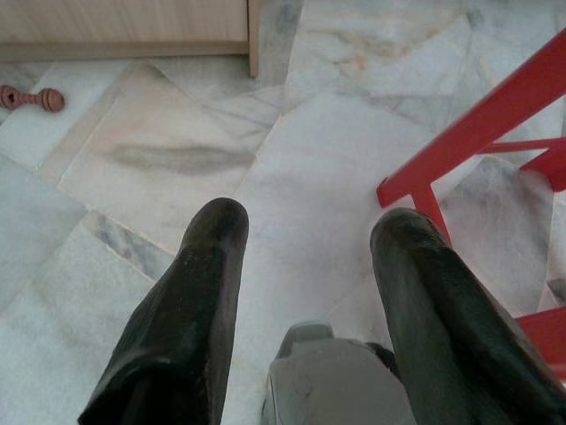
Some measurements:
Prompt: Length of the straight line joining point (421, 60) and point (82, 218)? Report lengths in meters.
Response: around 0.756 m

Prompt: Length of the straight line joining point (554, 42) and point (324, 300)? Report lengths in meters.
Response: around 0.431 m

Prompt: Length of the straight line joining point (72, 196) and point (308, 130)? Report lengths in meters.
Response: around 0.439 m

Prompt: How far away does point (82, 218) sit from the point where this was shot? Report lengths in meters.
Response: around 0.600 m

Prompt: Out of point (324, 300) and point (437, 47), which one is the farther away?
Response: point (437, 47)

